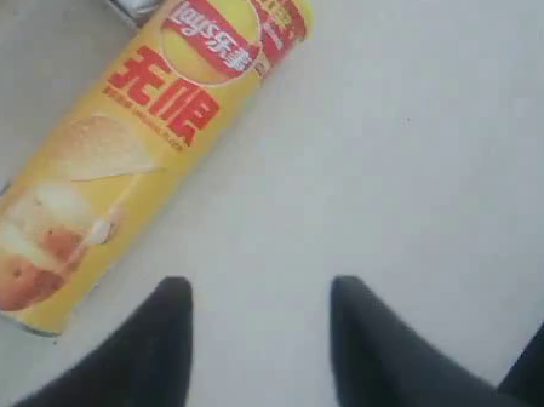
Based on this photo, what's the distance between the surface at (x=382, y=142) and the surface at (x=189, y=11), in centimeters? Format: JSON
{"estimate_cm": 13.8}

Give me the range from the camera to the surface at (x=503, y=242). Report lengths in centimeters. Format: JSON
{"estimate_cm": 36.2}

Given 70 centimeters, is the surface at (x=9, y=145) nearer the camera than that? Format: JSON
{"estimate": true}

